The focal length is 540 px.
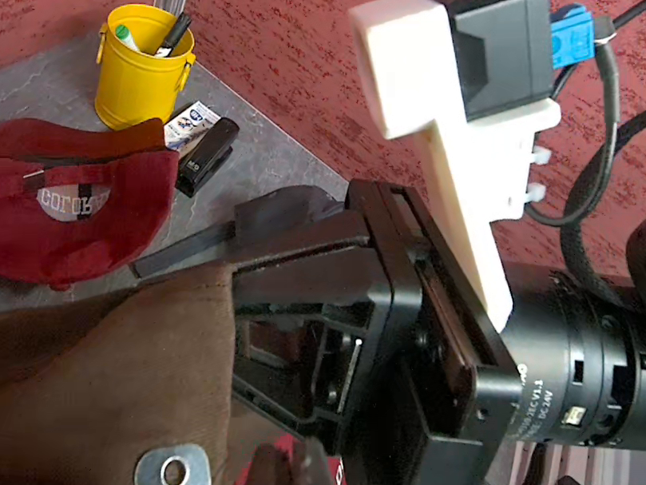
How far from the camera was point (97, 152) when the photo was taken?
0.563 metres

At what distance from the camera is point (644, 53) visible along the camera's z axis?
561mm

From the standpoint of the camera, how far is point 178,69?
581mm

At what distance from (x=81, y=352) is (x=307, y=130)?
27.65 inches

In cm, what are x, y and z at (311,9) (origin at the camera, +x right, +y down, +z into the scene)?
(-1.6, -29.9, 70.3)

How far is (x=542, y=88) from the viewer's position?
13.7 centimetres

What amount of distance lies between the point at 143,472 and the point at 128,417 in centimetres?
1.4

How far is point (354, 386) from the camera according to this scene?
175 millimetres

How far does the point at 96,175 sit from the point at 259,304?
0.426 m

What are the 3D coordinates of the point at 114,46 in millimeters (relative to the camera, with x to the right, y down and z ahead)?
(-227, -199, 548)

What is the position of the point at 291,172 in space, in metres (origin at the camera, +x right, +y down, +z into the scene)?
(-0.044, -0.091, 0.713)

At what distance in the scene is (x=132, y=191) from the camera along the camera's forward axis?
0.502 m

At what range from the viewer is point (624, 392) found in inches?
7.37

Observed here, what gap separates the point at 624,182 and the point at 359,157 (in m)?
0.333

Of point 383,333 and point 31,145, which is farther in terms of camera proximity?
point 31,145

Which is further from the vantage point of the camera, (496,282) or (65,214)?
(65,214)

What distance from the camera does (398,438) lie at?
0.169 meters

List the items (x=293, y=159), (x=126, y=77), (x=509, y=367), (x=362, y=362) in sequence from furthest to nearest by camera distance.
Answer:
(x=293, y=159) > (x=126, y=77) > (x=362, y=362) > (x=509, y=367)

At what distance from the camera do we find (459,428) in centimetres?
14.8

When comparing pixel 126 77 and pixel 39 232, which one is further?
pixel 126 77

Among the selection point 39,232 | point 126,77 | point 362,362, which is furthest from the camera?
point 126,77

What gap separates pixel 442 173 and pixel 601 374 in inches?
3.44

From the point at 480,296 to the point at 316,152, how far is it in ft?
2.246
